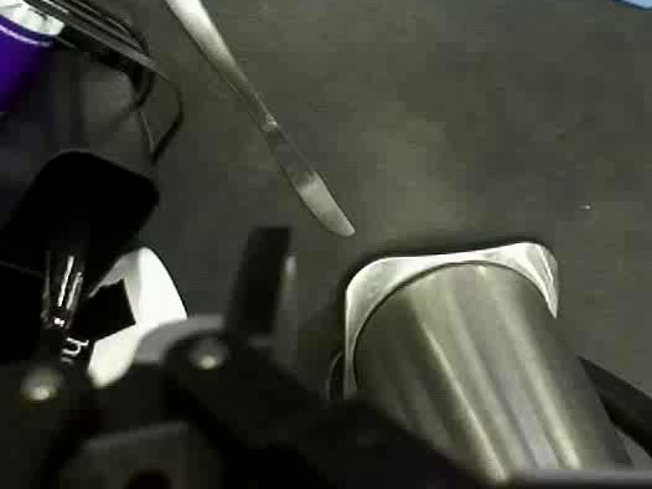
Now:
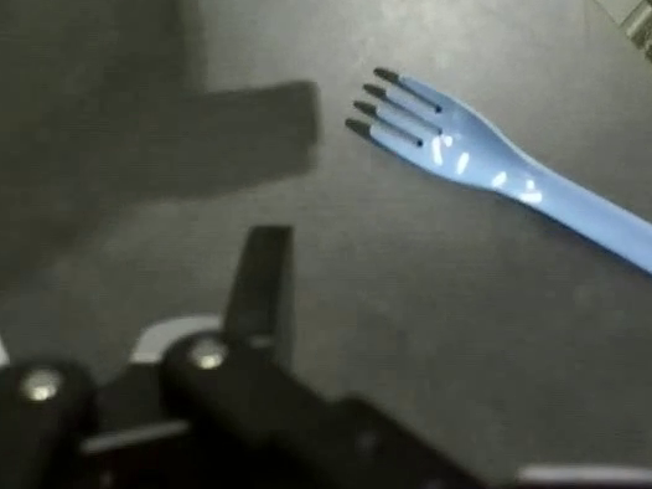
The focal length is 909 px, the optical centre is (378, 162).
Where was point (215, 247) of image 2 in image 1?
[353, 19]
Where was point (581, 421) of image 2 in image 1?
[569, 83]
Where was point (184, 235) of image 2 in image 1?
[336, 15]
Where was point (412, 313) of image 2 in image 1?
[465, 38]
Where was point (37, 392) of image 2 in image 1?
on the gripper
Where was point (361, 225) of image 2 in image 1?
out of view
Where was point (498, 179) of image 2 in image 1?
out of view
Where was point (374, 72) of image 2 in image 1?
out of view
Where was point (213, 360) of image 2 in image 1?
on the gripper
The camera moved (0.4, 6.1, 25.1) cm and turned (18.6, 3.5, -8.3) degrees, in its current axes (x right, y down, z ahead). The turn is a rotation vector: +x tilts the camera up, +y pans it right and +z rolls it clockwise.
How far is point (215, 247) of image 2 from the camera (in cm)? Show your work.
In image 1: (353, 19)
Lens distortion: small
With the camera's turn undone = (353, 19) rotated by (-18.6, -3.5, 8.3) degrees = (296, 310)
Parallax in x = 296 − 215 = 81 px
Pixels from centre = 296 − 378 = -82 px
Depth = (focal length × move right − pixels from centre × move ahead) ÷ parallax = (909 × 0.4 − (-82) × 25.1) ÷ 81 = (363.6 − (-2058.2)) ÷ 81 = 2421.8 ÷ 81 = 29.9 cm
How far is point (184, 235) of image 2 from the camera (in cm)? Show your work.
In image 1: (336, 15)
Lens distortion: small
With the camera's turn undone = (336, 15) rotated by (-18.6, -3.5, 8.3) degrees = (280, 303)
Parallax in x = 280 − 184 = 96 px
Pixels from centre = 280 − 378 = -98 px
Depth = (focal length × move right − pixels from centre × move ahead) ÷ parallax = (909 × 0.4 − (-98) × 25.1) ÷ 96 = (363.6 − (-2459.8)) ÷ 96 = 2823.4 ÷ 96 = 29.4 cm
